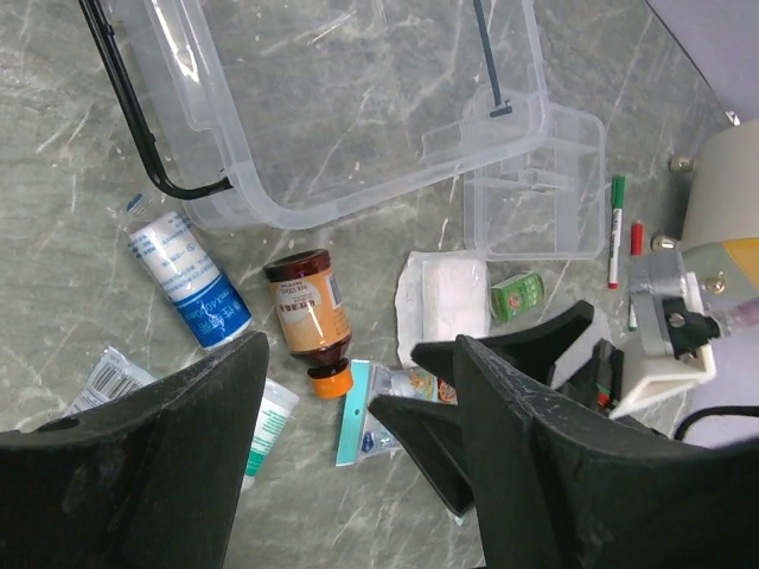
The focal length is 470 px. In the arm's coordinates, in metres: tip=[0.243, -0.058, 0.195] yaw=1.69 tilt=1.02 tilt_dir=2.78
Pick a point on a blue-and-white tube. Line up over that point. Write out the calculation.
Blue-and-white tube: at (215, 311)
Where the gripper would land: (225, 315)
Offset right in the picture: about -0.006 m
Offset up in the picture: about 0.003 m
Picture right, in the arm's axes = (cos(yaw), sin(yaw)) = (cos(1.69), sin(1.69)) = (-0.119, 0.993)
Picture up, in the arm's axes = (-sin(yaw), cos(yaw)) = (-0.993, -0.119)
Move = offset right * picture right + offset up * picture up = -0.006 * (-0.119, 0.993) + 0.003 * (-0.993, -0.119) = (-0.002, -0.006) m
New position = tip + move = (0.243, -0.058) + (-0.002, -0.006) = (0.241, -0.064) m
Distance to move = sqrt((-0.002)^2 + (-0.006)^2) = 0.006 m
Already lined up (within 0.02 m)? 0.006 < 0.02, so yes
